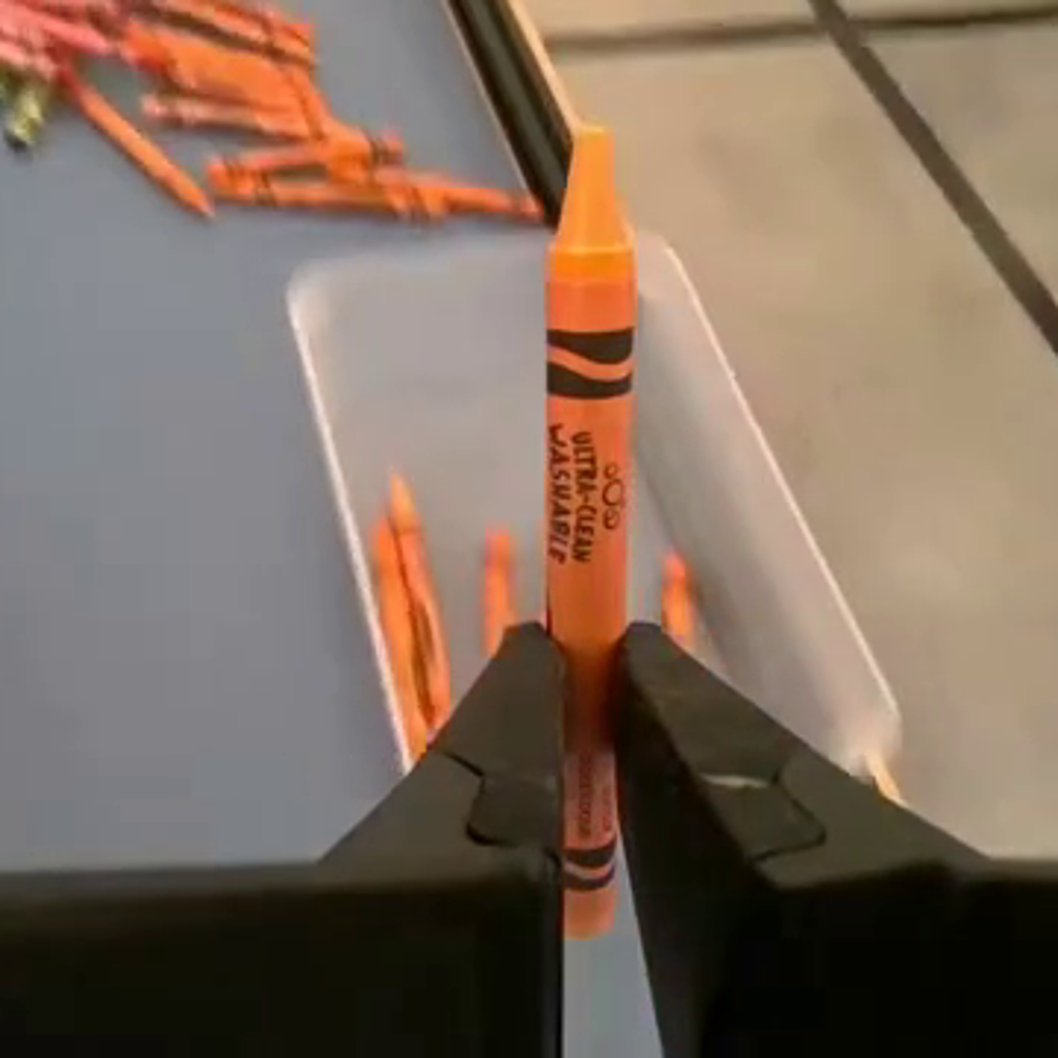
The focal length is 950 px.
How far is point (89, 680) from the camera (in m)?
0.284
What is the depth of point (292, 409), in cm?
33.9
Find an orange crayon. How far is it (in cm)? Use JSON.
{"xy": [592, 248], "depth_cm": 8.6}
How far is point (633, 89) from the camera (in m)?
1.763
